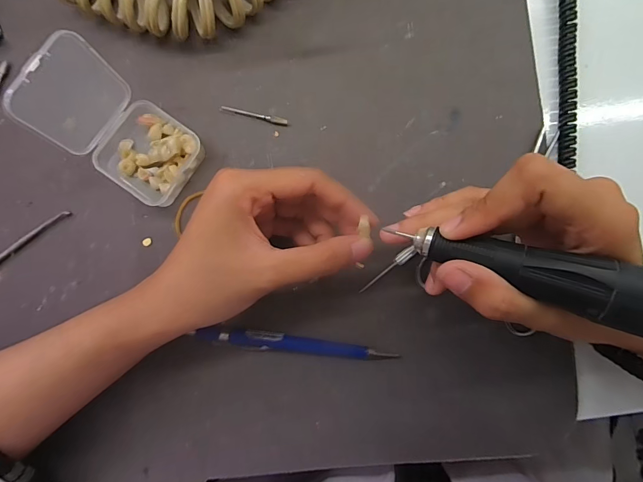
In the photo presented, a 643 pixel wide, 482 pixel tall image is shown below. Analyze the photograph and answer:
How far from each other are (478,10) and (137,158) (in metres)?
0.259

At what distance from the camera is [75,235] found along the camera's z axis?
25.0 cm

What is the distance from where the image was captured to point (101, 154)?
0.237 m

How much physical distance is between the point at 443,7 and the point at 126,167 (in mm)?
247

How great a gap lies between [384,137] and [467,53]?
0.085 metres

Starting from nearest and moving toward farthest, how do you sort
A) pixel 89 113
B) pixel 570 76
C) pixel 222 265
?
pixel 222 265, pixel 89 113, pixel 570 76

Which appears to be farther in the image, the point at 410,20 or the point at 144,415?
the point at 410,20

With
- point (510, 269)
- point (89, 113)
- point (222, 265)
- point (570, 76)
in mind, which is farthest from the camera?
point (570, 76)

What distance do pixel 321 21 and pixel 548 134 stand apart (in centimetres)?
17.6

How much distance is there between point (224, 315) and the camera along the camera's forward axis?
195 mm

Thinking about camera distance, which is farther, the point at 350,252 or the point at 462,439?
the point at 462,439

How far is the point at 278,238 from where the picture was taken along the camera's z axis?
0.779 feet

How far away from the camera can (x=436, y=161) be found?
0.249m

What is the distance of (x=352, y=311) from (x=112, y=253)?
168mm

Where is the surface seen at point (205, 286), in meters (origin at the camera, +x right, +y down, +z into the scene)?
(-0.061, 0.024, 0.190)

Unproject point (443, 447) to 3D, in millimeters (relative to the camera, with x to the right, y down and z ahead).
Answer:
(78, 132, 233)

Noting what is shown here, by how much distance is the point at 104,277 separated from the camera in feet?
0.821

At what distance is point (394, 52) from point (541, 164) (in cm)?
16.2

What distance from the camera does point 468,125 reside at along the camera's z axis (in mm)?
250

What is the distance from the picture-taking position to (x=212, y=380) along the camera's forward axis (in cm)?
23.8

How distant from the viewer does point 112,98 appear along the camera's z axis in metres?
0.232

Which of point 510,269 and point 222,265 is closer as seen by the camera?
point 510,269

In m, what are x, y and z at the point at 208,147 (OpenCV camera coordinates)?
(-0.078, -0.065, 0.252)
